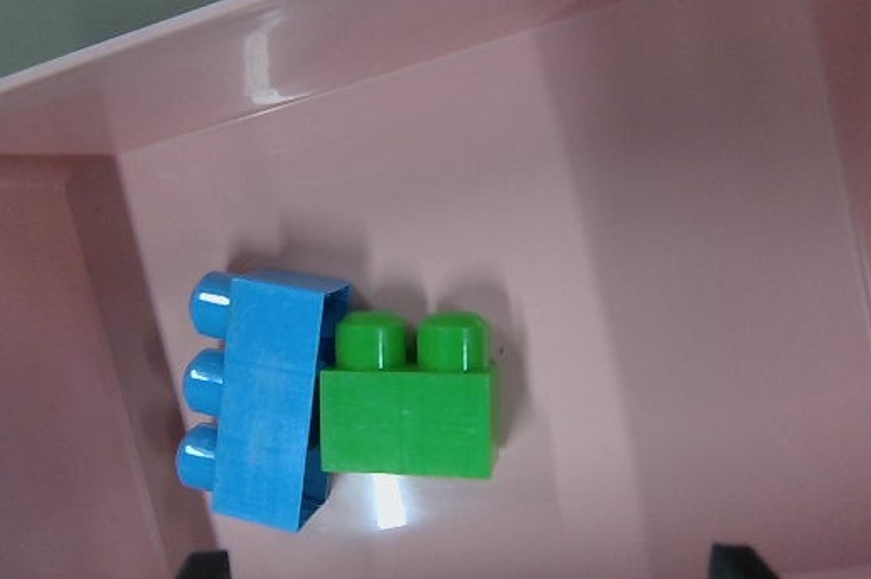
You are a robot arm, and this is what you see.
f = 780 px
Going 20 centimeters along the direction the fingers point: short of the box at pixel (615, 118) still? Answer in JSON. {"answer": false}
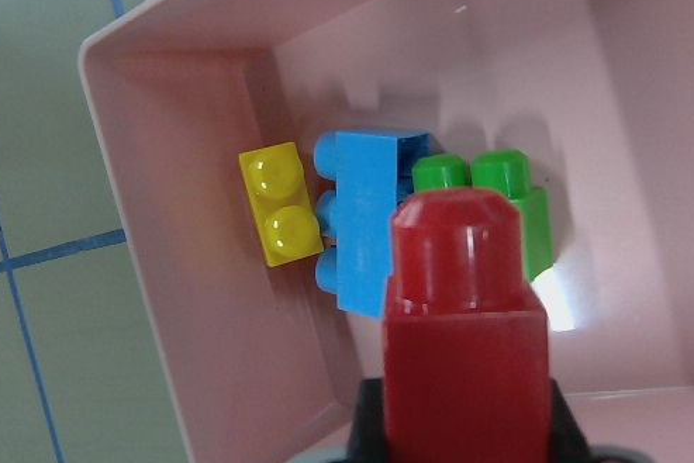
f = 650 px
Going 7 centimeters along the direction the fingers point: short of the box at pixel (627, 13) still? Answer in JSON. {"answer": true}
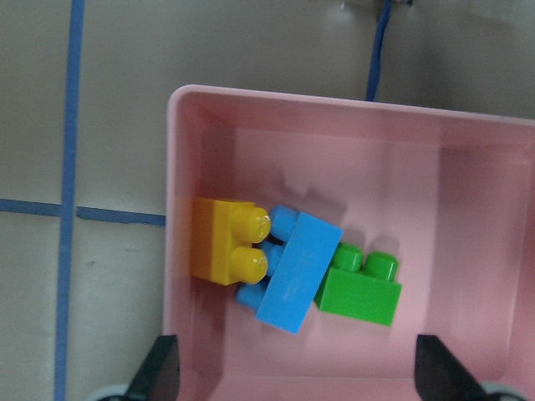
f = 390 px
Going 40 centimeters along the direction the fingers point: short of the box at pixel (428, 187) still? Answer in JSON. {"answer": false}
